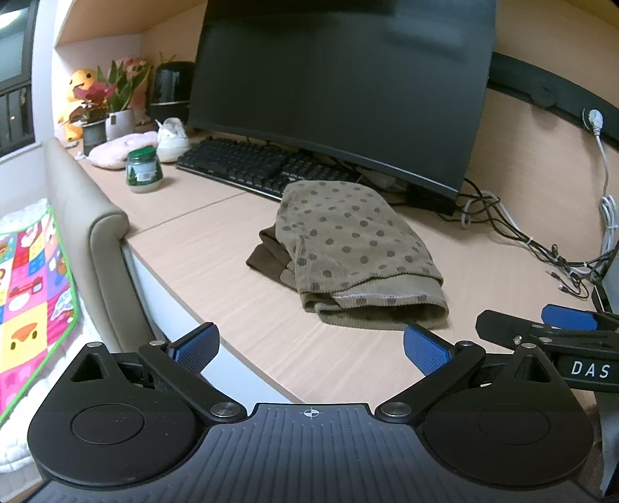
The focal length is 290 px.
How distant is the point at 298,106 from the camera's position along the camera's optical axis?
0.51m

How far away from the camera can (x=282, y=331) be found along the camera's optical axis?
11.20 inches

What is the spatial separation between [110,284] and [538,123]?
845 millimetres

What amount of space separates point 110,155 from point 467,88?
821 mm

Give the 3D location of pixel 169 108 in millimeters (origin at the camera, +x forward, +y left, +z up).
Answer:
(841, 488, 527)

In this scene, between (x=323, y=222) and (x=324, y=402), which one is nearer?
(x=324, y=402)

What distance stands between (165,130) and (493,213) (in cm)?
86.8

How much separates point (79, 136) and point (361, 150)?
4.517 feet

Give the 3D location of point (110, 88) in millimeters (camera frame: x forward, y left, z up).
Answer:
(711, 693, 596)

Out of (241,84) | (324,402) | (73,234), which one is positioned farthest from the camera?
(241,84)

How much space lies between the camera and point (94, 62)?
3.112 ft

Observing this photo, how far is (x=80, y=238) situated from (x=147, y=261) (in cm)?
12.9

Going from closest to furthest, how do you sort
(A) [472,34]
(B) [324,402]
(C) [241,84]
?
(B) [324,402]
(A) [472,34]
(C) [241,84]

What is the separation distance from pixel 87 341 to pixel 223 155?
53.8 centimetres

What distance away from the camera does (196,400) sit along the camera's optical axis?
2.51 inches

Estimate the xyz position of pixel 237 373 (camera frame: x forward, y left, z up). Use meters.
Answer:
(0.273, 0.072, -0.116)

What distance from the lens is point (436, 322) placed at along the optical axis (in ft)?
0.98

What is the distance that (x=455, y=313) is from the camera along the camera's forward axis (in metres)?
0.33

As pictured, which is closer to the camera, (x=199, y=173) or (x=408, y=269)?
(x=408, y=269)

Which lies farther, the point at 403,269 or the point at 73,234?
the point at 73,234

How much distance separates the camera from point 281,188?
51.5 cm

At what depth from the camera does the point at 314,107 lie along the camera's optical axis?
1.620 ft

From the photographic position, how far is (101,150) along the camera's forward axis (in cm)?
64.1
